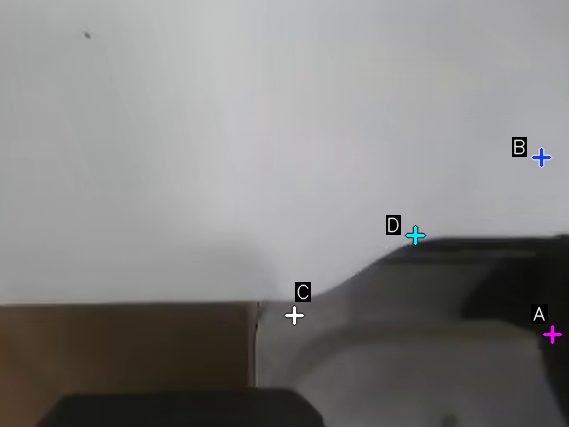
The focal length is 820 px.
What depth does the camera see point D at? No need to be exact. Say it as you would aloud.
Thirty-one centimetres.
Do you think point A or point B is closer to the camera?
Point A.
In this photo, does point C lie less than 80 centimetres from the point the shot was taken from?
Yes.
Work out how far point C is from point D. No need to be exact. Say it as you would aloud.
Six centimetres.
